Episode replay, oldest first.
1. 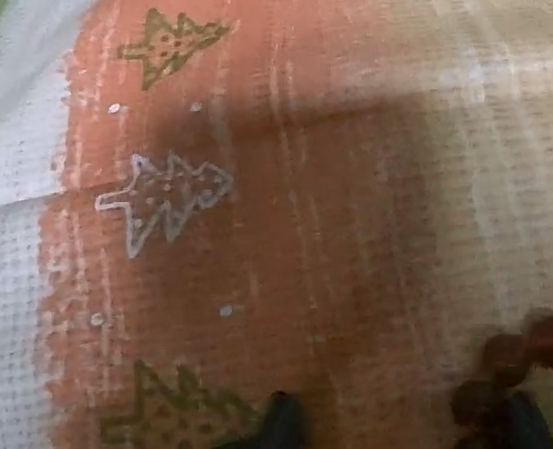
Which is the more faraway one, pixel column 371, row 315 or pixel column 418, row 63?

pixel column 418, row 63

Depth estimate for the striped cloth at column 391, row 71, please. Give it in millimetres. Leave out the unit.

149

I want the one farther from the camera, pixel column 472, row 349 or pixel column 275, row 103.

pixel column 275, row 103

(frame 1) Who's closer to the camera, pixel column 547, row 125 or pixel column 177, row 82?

pixel column 547, row 125

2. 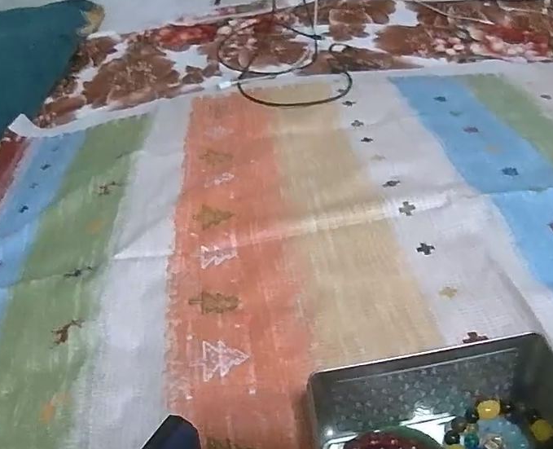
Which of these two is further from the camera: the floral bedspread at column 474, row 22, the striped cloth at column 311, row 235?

floral bedspread

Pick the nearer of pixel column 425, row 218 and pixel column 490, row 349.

pixel column 490, row 349

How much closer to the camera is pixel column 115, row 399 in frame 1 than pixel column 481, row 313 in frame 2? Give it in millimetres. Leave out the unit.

238

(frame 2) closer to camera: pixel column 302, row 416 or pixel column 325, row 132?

pixel column 302, row 416

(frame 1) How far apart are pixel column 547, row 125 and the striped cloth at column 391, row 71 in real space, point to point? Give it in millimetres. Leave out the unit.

51

